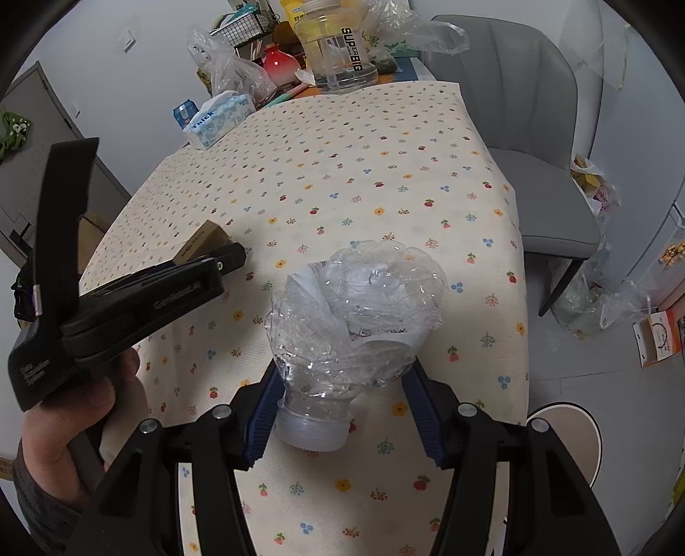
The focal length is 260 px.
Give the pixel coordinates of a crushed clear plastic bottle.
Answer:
(355,316)

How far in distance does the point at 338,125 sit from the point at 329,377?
32.0 cm

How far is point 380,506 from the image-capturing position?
93 mm

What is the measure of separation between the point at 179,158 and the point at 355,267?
1.966 ft

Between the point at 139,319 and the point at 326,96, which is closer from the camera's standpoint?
the point at 139,319

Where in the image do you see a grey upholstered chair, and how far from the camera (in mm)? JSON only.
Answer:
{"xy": [534, 141], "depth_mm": 561}

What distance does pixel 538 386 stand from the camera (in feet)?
2.179

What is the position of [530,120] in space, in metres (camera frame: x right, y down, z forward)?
(0.577, -0.533, 0.518)

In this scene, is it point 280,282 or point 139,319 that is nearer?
point 139,319

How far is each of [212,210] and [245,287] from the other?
13.8 cm

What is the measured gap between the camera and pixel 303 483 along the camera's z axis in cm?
10.8

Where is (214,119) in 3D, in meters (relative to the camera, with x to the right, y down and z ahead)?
(-0.248, -0.336, 0.383)

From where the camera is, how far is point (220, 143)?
0.401 m

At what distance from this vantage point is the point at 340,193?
20.9cm

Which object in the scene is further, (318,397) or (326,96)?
(326,96)

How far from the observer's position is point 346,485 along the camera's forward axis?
0.103 m

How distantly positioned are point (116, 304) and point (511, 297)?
19.3 centimetres

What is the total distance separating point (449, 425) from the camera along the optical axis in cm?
7.0

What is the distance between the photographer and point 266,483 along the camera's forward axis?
0.364 feet
